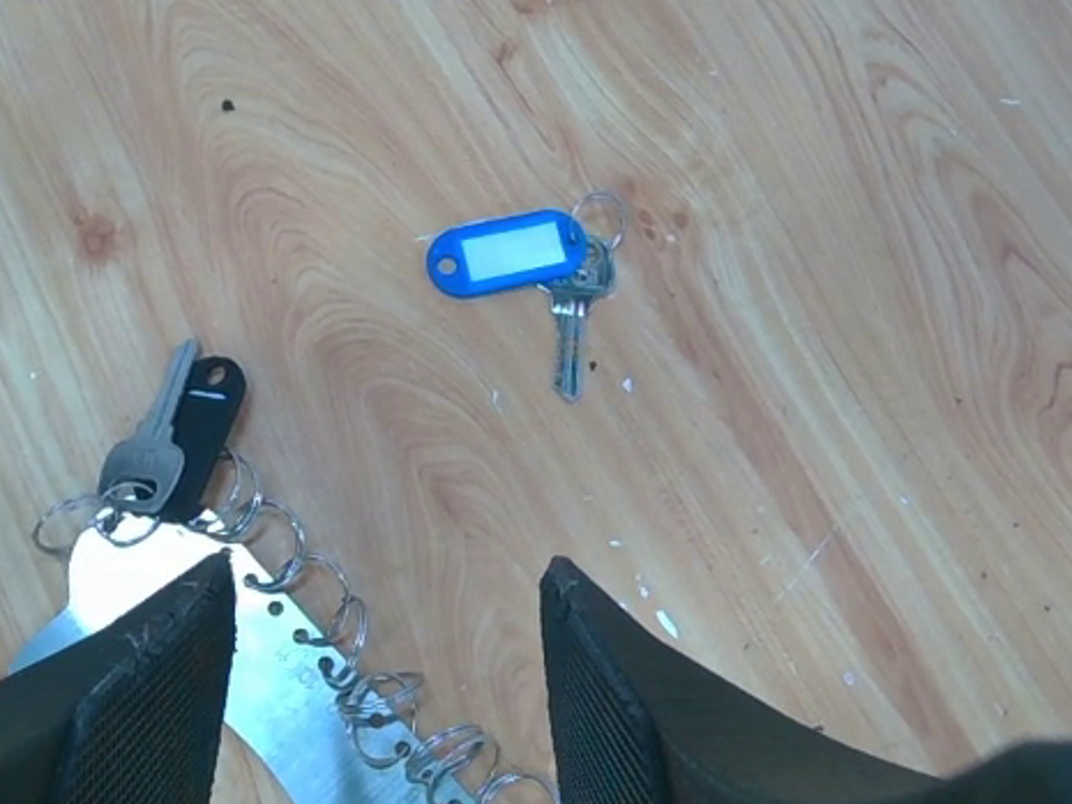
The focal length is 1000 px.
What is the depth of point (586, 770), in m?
0.10
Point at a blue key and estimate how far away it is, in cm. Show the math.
Position in the image: (510, 252)
Edges: (426, 268), (585, 238)
Size in the image = sqrt((585 - 426)^2 + (268 - 238)^2) = 162 px
Real size ≈ 4.9 cm
Distance from the camera = focal length * real size / size in the image = 1000 * 4.9 / 162 = 30.2 cm
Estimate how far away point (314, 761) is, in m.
0.26
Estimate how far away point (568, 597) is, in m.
0.13
